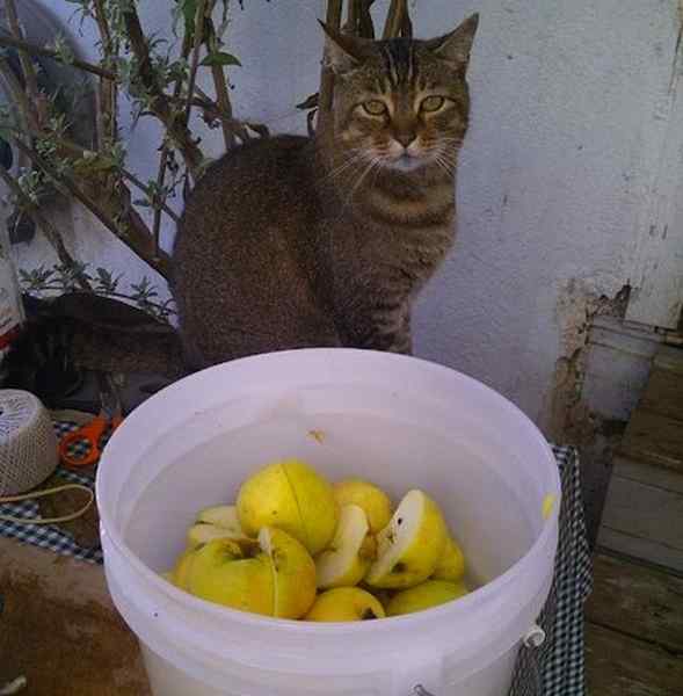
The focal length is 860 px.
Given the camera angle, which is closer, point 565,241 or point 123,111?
point 565,241

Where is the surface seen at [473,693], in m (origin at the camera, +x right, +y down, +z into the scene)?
(0.08, 0.20, 0.50)

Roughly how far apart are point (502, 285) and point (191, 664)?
2.79ft

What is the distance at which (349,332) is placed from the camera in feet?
3.22

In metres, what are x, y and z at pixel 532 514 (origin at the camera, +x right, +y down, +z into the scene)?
(0.12, 0.11, 0.56)

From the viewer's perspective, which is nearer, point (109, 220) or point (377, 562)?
point (377, 562)

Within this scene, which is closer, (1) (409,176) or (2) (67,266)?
(1) (409,176)

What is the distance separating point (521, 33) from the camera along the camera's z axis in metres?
1.02

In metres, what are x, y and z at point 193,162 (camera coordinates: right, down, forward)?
(-0.18, -0.23, 1.07)

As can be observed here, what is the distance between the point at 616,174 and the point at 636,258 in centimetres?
11

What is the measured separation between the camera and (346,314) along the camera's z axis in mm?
974

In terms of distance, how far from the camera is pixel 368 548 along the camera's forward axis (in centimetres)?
59

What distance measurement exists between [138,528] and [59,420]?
12.3 inches

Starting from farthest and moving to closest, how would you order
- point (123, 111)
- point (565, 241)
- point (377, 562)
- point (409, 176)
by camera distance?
1. point (123, 111)
2. point (565, 241)
3. point (409, 176)
4. point (377, 562)

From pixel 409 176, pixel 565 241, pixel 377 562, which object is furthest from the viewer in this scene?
pixel 565 241

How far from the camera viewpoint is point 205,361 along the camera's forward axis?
1.05 m

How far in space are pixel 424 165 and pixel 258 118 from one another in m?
0.40

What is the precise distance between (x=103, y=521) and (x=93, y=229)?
112cm

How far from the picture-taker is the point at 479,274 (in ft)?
3.98

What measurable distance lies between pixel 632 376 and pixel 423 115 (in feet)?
1.72

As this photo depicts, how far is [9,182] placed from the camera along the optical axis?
1.06 meters

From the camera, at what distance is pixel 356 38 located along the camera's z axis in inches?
34.1

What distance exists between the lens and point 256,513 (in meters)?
0.57
